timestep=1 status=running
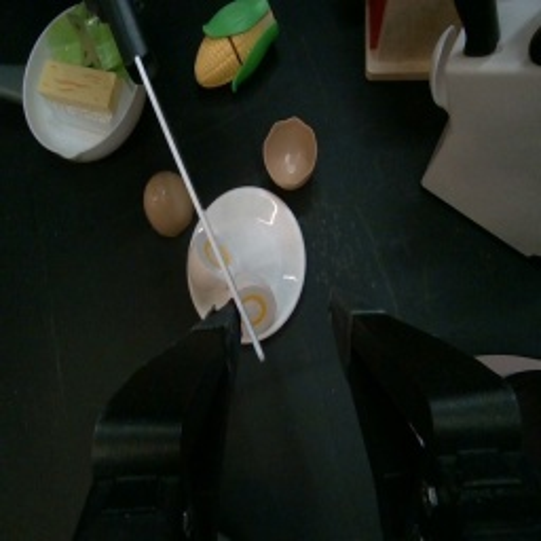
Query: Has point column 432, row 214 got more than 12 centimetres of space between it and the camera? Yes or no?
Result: Yes
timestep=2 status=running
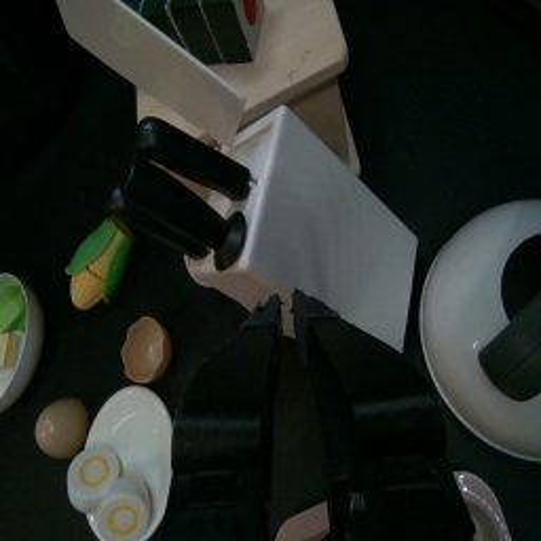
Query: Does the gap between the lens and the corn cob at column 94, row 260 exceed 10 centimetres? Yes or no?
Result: Yes
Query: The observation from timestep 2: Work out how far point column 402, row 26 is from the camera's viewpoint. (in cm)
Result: 29.6 centimetres
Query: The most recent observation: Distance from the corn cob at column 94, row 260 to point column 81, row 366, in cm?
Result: 8.1 centimetres
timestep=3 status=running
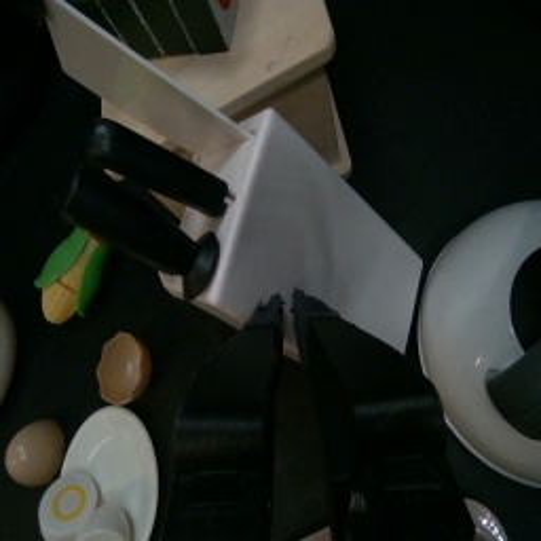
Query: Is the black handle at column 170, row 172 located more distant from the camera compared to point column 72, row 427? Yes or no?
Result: No
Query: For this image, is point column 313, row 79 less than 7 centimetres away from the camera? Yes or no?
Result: No
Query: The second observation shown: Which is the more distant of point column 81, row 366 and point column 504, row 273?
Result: Point column 81, row 366
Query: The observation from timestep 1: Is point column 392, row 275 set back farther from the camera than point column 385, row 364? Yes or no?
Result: Yes
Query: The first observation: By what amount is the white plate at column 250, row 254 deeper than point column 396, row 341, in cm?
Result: 17.4 centimetres
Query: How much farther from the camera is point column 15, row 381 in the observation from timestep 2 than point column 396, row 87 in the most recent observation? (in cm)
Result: 5.8 centimetres
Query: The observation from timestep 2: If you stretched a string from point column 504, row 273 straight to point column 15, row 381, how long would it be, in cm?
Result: 40.3 centimetres
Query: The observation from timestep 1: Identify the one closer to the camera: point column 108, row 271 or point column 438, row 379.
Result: Point column 438, row 379
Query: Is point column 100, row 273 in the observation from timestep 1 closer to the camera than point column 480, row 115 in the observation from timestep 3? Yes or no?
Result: No
